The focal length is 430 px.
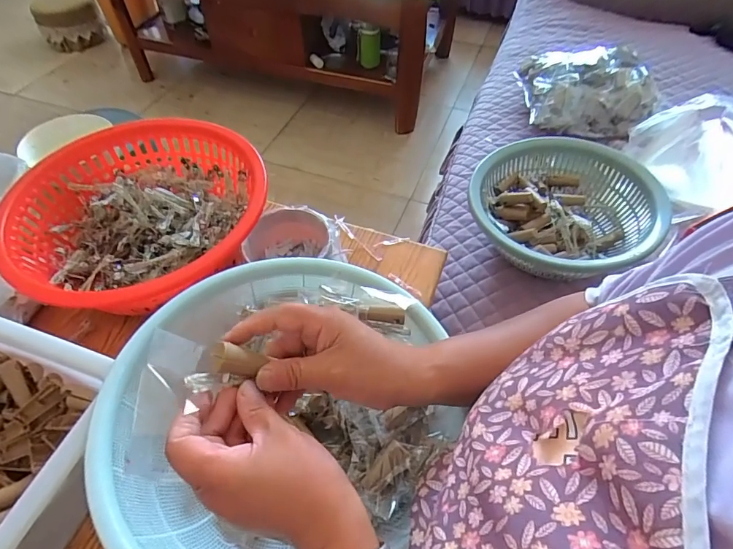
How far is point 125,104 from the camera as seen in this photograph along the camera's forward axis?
1.944 metres

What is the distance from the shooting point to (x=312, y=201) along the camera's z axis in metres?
1.485

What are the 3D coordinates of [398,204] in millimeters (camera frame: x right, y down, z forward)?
(110, -241, 1497)

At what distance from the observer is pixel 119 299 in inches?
18.60

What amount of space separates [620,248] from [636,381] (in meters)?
0.545

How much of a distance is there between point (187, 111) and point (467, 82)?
111.9 centimetres

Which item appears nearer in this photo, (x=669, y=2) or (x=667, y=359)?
(x=667, y=359)

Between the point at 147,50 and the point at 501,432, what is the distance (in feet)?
6.615

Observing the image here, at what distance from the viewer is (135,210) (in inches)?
23.43

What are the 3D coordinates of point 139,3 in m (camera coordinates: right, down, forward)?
(-0.928, -1.107, 1.766)

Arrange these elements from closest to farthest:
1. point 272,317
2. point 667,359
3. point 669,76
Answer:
point 667,359, point 272,317, point 669,76

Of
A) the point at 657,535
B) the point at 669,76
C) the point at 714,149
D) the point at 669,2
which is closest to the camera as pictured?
the point at 657,535

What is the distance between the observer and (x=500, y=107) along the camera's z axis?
1.029 m

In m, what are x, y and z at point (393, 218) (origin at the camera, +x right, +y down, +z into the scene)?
(0.092, -0.188, 1.457)

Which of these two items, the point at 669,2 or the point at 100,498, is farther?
the point at 669,2

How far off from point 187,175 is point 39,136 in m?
0.272

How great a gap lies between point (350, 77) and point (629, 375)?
62.70 inches

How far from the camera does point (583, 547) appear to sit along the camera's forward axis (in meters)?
0.181

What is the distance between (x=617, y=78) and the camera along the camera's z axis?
0.869m

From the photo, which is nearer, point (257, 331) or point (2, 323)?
point (257, 331)

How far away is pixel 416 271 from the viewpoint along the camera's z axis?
0.623m

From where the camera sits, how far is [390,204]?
1497 mm

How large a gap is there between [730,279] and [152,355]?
450 mm
